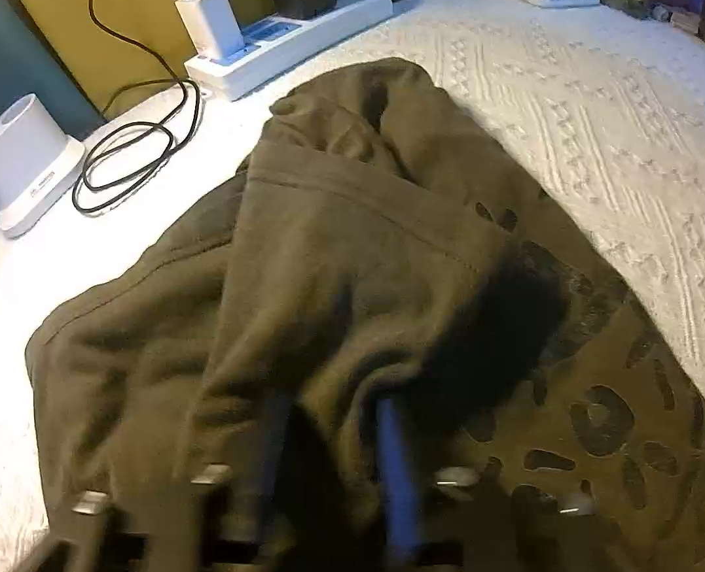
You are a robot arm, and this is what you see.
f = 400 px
Quick one: the white power strip @ x=286, y=42 nearer the lens than the dark olive garment @ x=338, y=271?
No.
Relative to the surface at x=616, y=203, how far back does the surface at x=114, y=222 sit? I need it in mm.
Approximately 51mm.
Looking at this photo, what's the depth of the white textured tablecloth @ x=632, y=140? I need it in mm.
Approximately 193mm.
In this picture, how far from the camera is the surface at x=438, y=365? I need it in mm.
Approximately 122mm.
am i right that the surface at x=137, y=250 is further from camera than the surface at x=372, y=343
Yes.
